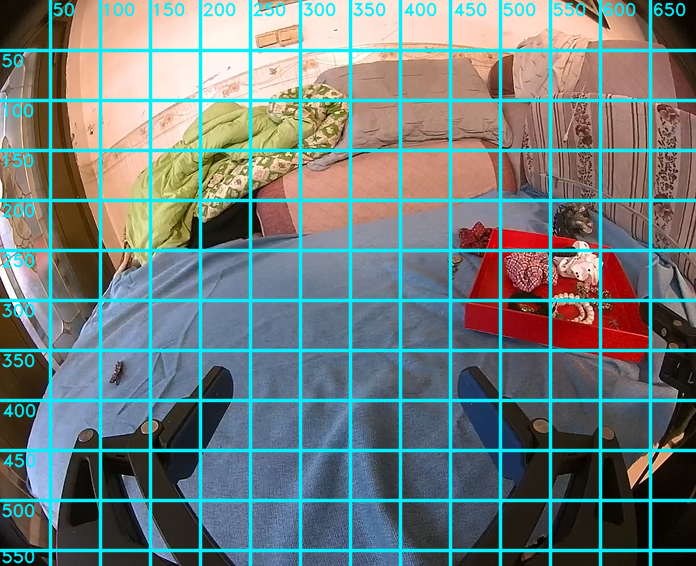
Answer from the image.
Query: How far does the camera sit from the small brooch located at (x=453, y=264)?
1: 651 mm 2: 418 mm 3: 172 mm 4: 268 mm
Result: 2: 418 mm
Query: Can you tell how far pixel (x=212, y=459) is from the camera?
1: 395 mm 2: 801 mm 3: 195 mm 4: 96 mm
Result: 3: 195 mm
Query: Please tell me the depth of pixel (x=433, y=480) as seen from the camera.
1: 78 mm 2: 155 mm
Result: 2: 155 mm
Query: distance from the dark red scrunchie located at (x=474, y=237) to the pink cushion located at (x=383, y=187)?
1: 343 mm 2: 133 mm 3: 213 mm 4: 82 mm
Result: 1: 343 mm
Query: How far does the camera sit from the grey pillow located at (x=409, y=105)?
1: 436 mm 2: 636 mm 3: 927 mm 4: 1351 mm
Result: 2: 636 mm
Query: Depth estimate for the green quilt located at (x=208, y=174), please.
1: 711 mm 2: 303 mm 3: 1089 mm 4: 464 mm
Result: 1: 711 mm
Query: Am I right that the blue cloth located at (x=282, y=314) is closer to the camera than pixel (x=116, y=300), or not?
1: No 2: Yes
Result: 2: Yes
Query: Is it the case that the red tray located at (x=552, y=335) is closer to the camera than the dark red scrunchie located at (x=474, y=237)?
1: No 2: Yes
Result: 2: Yes
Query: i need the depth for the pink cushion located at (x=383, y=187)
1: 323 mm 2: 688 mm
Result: 2: 688 mm
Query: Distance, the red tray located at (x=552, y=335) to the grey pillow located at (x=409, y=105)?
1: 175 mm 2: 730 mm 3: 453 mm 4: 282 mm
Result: 2: 730 mm
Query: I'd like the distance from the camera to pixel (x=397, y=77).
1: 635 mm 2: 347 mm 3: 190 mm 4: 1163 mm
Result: 1: 635 mm
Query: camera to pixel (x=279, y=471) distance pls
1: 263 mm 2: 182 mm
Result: 2: 182 mm
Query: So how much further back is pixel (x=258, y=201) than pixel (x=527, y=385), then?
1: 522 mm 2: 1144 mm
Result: 1: 522 mm
